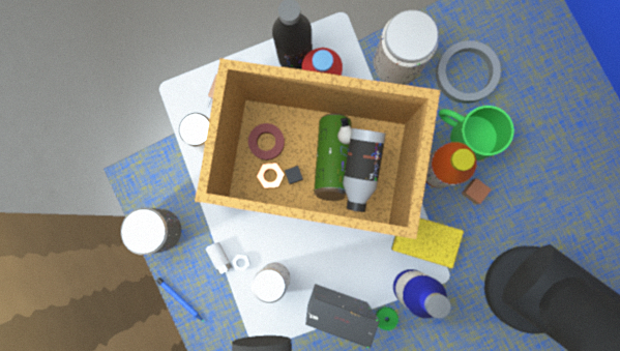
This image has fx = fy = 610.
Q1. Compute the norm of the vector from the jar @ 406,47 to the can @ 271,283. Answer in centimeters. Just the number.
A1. 39.6

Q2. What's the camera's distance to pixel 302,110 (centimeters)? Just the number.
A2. 104.8

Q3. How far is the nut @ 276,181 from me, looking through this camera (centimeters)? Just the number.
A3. 101.8

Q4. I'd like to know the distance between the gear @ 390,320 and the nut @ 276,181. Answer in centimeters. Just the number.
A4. 29.4

